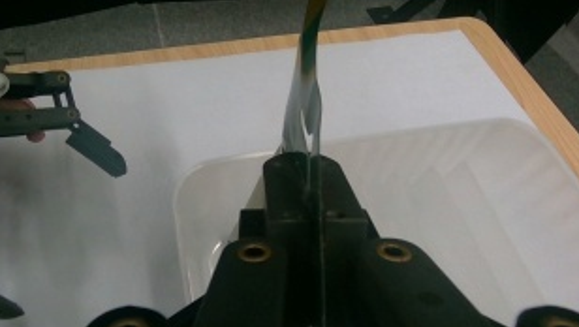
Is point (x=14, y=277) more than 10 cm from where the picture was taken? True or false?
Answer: True
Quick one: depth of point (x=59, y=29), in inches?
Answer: Approximately 44.1 in.
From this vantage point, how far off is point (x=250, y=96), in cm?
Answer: It's roughly 37.3 cm from the lens.
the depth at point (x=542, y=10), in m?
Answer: About 1.166 m from the camera.
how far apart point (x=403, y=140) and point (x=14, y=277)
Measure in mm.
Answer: Straight line: 270 mm.
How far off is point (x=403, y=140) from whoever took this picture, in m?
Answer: 0.260 m from the camera.
